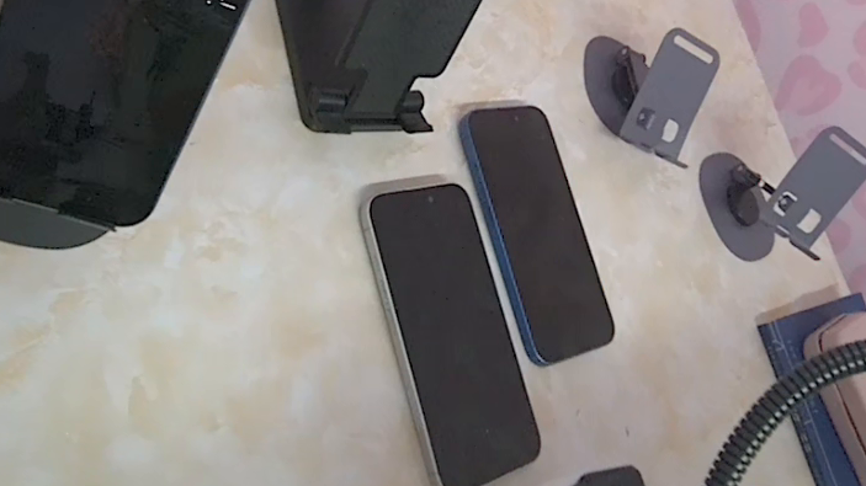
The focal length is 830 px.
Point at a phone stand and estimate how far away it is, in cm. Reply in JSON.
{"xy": [376, 11], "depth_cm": 39.6}
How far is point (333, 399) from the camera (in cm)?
38.7
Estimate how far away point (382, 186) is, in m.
0.45
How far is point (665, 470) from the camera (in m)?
0.50
